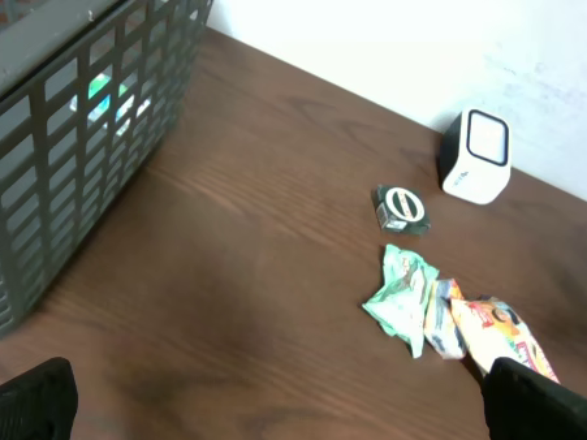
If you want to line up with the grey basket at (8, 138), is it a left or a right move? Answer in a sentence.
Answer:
Horizontally, the grey basket at (8, 138) is offset from the gripper to the left.
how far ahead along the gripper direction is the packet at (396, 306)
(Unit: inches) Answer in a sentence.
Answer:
The fingertips would draw level with the packet at (396, 306) after a forward move of 11.6in.
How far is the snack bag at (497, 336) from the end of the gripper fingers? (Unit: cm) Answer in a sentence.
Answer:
The distance from the fingertips to the snack bag at (497, 336) is 42.7cm.
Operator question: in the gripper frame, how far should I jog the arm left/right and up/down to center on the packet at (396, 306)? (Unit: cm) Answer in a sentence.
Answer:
The in-plane displacement from the gripper axis to the packet at (396, 306) amounts to 12.6cm right and 19.1cm down.
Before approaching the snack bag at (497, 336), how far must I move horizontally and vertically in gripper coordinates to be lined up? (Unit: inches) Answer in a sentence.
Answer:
The sideways and vertical offset from the gripper's axis to the snack bag at (497, 336) is 9.2in right and 8.6in down.
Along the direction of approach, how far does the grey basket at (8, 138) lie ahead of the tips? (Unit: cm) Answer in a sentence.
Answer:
The axial distance from the jaws to the grey basket at (8, 138) is 10.7cm.
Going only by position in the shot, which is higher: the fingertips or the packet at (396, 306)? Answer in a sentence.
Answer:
The packet at (396, 306) is higher in the shot.
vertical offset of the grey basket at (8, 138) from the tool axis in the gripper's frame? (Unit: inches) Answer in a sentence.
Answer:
The TCP, moving up or down in gripper coordinates to center on the grey basket at (8, 138), needs to go 1.2in up.
